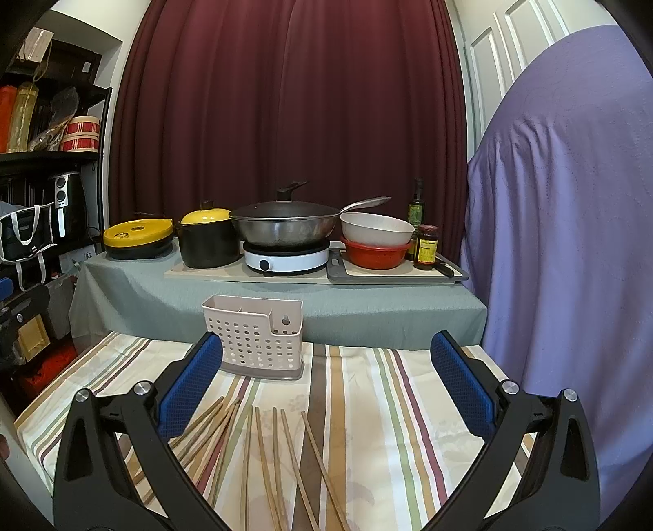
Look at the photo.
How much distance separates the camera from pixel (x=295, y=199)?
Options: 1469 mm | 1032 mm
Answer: 1032 mm
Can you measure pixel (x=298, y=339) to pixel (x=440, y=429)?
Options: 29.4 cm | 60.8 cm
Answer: 29.4 cm
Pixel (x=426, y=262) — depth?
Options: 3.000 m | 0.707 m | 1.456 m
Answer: 0.707 m
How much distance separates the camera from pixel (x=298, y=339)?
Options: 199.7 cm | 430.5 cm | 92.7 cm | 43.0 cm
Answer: 43.0 cm
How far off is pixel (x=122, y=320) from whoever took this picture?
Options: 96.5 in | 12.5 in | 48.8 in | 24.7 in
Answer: 24.7 in
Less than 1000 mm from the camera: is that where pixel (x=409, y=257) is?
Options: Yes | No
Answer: Yes
